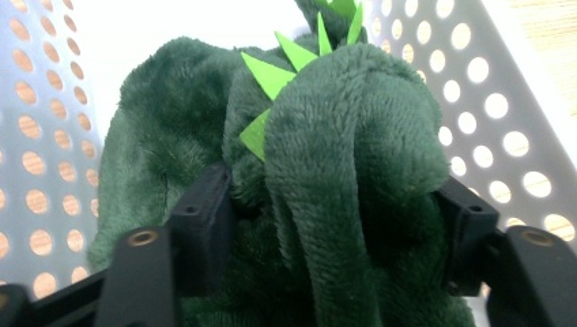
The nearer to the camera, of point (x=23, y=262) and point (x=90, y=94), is point (x=23, y=262).
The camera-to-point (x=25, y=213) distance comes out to 9.4 centimeters.
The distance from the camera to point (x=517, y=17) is 18.4 centimeters.
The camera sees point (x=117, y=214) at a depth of 9.6 centimeters.
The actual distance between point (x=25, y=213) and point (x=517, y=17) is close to 26.8 centimeters.
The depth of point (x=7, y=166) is 9.2 centimeters.
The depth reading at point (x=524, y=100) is 9.1 centimeters.
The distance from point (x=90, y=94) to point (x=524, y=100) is 18.5 centimeters.
